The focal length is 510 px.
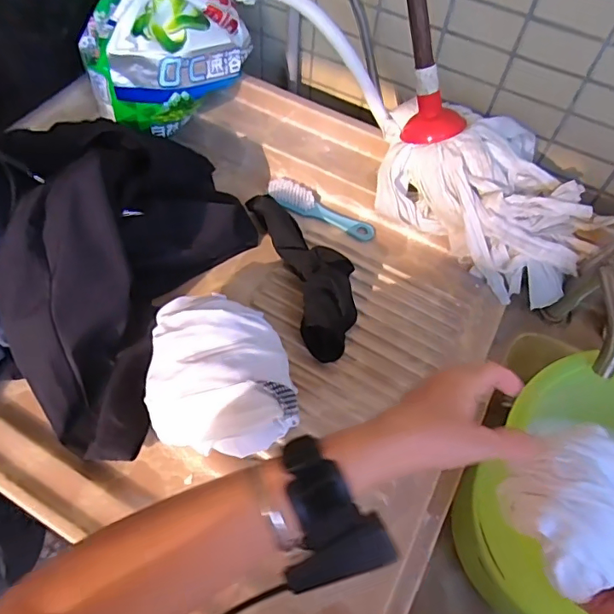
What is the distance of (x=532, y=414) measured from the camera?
2.194 feet

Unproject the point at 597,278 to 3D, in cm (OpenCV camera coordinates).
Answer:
(35.1, -3.5, 61.1)

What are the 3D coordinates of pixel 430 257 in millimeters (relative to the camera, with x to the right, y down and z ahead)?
(164, -67, 675)

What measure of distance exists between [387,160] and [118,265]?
346mm

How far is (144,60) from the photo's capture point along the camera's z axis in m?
0.638

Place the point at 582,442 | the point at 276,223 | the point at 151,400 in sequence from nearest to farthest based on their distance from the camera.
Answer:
the point at 582,442 → the point at 151,400 → the point at 276,223

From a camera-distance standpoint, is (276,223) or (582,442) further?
(276,223)

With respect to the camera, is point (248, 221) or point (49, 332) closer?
point (49, 332)

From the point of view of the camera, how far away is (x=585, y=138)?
720mm

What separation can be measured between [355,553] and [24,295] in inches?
14.68

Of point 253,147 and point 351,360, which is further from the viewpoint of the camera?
point 253,147

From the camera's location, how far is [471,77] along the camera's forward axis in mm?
740

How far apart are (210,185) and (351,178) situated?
0.649 feet

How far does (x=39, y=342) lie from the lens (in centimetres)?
47.2

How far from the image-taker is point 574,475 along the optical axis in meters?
0.390

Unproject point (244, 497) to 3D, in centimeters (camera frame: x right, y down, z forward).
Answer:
(-3.5, 10.7, 28.5)

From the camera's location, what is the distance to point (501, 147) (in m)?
0.618

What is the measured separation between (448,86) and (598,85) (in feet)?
0.652

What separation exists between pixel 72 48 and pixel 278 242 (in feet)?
1.402

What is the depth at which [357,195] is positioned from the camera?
2.336ft

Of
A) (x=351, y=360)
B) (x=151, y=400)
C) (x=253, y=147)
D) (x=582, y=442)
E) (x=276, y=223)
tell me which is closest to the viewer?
(x=582, y=442)

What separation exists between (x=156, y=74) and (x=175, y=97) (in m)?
0.037

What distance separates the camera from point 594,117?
0.694 metres
